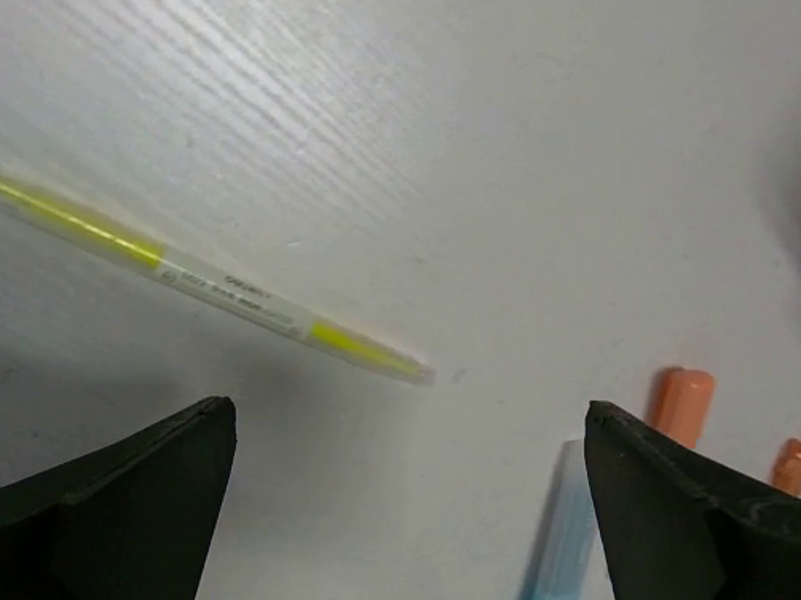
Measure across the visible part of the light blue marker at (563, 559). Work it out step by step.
True size ≈ 2.1 cm
Edges: (542, 555), (586, 565)
Apparent size = sqrt((586 - 542)^2 + (565 - 555)^2) = 45 px
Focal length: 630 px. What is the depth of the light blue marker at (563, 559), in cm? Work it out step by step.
Distance = focal length * true size / apparent size = 630 * 2.1 / 45 = 29.4 cm
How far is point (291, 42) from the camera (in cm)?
17.3
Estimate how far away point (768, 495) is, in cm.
8.8
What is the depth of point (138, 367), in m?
0.18
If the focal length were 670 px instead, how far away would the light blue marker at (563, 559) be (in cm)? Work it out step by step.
Distance = focal length * true size / apparent size = 670 * 2.1 / 45 = 31.3 cm
